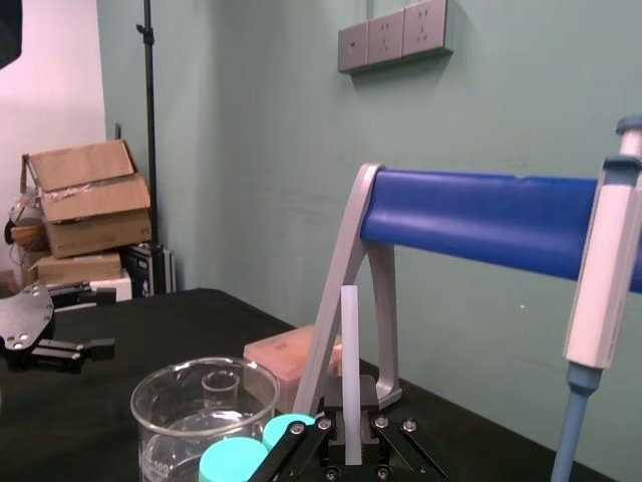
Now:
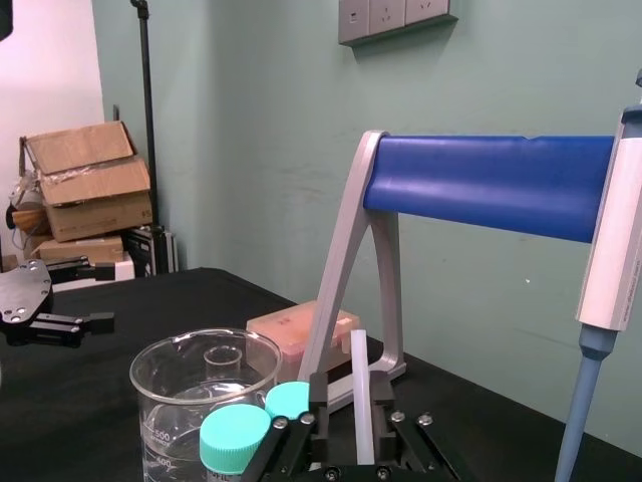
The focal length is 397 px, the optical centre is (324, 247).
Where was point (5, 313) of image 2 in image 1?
[8, 340]
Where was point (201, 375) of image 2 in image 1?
[199, 402]
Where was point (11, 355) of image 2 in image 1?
[10, 379]
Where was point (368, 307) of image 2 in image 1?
[365, 329]
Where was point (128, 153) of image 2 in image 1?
[129, 171]
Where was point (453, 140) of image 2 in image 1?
[447, 176]
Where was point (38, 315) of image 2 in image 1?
[40, 342]
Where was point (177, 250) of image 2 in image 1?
[174, 267]
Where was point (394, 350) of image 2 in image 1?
[390, 376]
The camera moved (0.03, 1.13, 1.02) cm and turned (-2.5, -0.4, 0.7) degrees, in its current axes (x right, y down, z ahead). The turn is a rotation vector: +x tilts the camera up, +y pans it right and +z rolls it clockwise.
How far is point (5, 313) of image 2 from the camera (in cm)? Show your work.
In image 1: (8, 340)
Lens distortion: small
Corrected for the turn = (8, 340) rotated by (2.5, 0.4, -0.7) degrees = (16, 325)
Parallax in y = 325 - 313 = 12 px
Pixels from centre = 325 - 247 = 78 px
Depth = (focal length · move down - pixels from centre · move ahead) / parallax = (397 · 1.13 - 78 · 1.02) / 12 = (448.61 - 79.56) / 12 = 369.05 / 12 = 30.8 cm
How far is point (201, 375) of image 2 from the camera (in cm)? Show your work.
In image 1: (199, 402)
Lens distortion: small
Corrected for the turn = (199, 402) rotated by (2.5, 0.4, -0.7) degrees = (206, 384)
Parallax in y = 384 - 375 = 9 px, too small to triangulate
Depth ≈ 29.1 cm
